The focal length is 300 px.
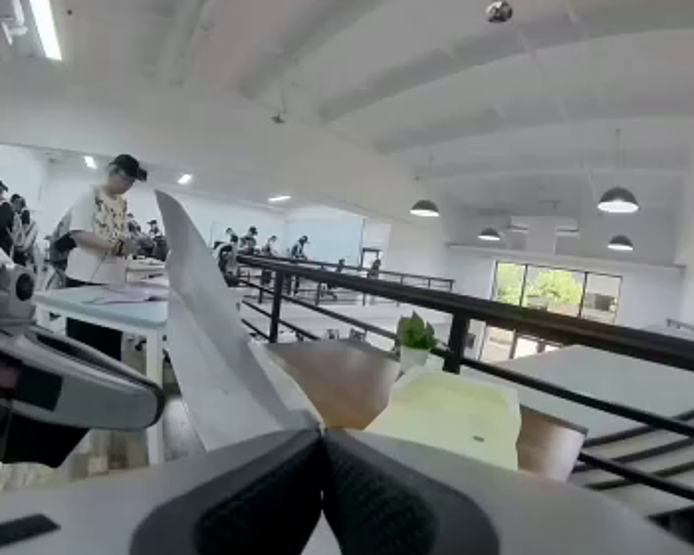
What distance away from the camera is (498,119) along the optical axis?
378.4cm

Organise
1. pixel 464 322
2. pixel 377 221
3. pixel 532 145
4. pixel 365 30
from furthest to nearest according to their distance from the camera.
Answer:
pixel 377 221, pixel 532 145, pixel 365 30, pixel 464 322

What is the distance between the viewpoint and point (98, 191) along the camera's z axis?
1439 millimetres

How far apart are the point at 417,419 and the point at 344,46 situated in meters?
3.81

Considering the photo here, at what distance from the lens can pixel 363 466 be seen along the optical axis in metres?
0.08

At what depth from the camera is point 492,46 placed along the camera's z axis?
8.695ft

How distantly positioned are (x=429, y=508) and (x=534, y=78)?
424.0cm

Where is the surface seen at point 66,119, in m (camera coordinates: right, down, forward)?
(-3.922, -2.304, 2.966)

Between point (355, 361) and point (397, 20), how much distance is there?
3335mm

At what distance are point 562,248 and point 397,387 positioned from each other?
6.41m

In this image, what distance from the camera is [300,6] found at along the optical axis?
2.44m

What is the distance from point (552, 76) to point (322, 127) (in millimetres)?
3426

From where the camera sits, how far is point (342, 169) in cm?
514.1

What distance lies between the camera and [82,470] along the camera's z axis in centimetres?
91.6

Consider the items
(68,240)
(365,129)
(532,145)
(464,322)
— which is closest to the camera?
(464,322)

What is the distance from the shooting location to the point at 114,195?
155.3cm

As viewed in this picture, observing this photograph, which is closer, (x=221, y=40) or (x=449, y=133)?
(x=221, y=40)

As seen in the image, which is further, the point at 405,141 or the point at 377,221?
the point at 377,221

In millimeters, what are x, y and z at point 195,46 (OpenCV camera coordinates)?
(-1746, -2786, 2823)

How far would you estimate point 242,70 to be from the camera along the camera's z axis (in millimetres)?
3454

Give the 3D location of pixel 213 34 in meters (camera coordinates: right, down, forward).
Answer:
(-1.483, -2.835, 2.738)

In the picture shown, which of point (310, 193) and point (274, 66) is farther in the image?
point (310, 193)

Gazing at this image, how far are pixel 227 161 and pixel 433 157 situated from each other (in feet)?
11.60
